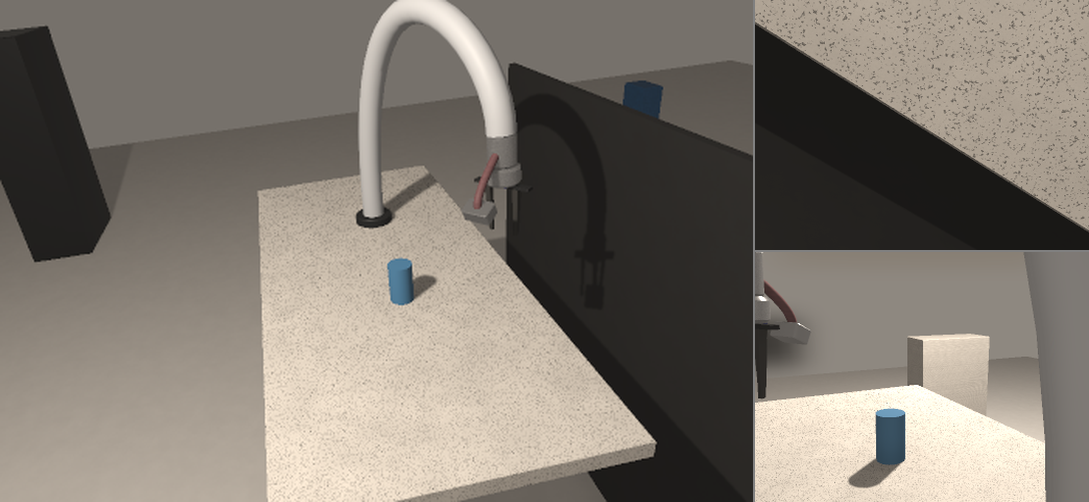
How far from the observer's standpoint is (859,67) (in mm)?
205

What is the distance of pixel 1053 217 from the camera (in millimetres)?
823

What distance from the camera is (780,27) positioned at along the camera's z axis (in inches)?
7.86

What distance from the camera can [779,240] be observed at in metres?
0.501

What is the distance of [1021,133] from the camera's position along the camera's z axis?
0.212 meters

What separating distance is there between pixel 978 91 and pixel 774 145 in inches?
16.55

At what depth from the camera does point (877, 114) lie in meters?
0.745

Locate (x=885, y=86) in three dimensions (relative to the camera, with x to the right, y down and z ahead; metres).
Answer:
(-0.014, -0.015, 0.208)

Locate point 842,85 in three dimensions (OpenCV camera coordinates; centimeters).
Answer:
(-10.8, -5.4, 74.5)

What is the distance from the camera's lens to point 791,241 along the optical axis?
20.01 inches

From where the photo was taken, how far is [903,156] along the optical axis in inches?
27.86

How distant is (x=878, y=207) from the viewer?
60.9 centimetres

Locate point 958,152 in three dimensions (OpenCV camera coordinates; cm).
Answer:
(5.3, 4.0, 79.7)
